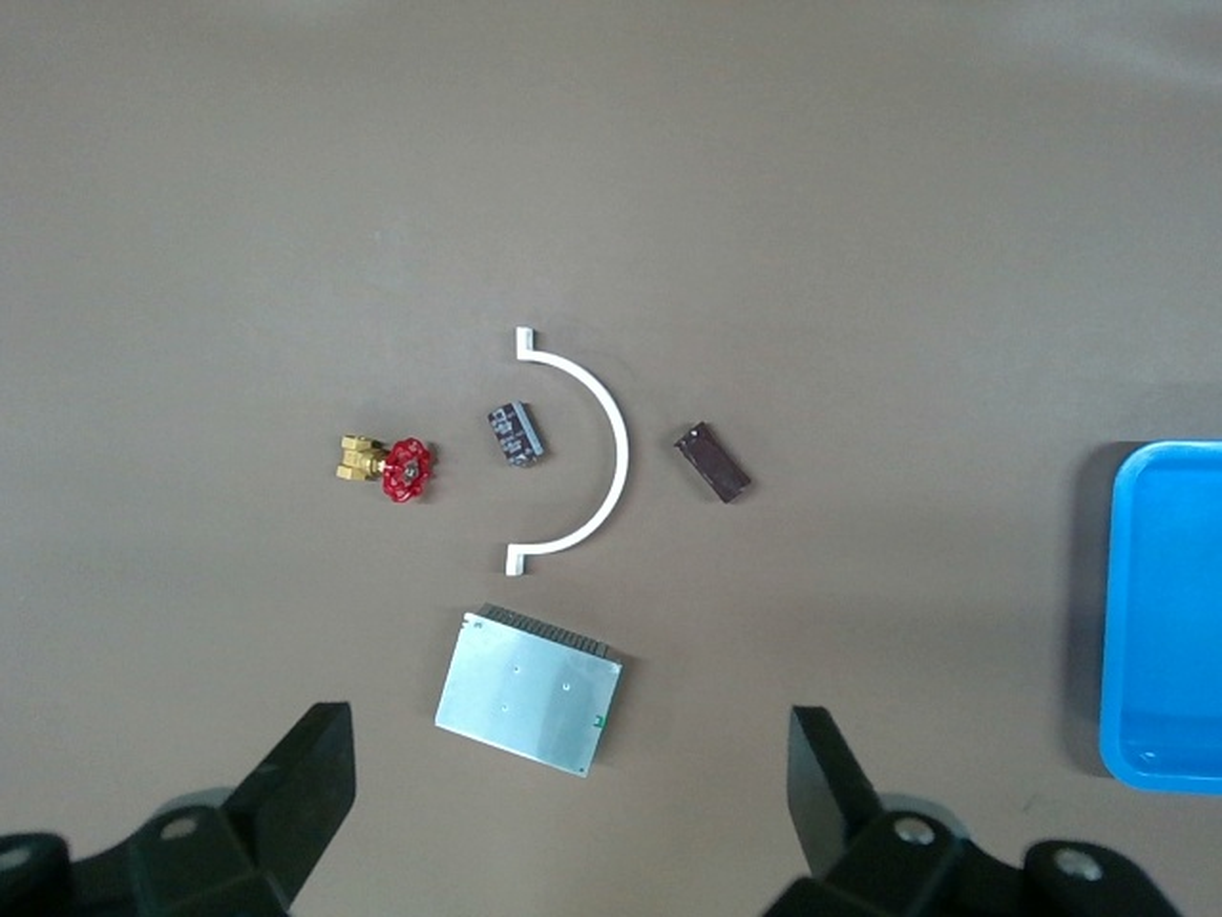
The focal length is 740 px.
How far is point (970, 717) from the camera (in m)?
0.59
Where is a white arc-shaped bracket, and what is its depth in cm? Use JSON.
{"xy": [621, 451], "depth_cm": 57.9}
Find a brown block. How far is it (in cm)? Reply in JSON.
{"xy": [711, 465], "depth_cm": 57.0}
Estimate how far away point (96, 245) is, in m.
0.63
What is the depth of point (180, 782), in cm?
65.4
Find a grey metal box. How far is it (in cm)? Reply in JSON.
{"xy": [526, 690], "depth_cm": 58.1}
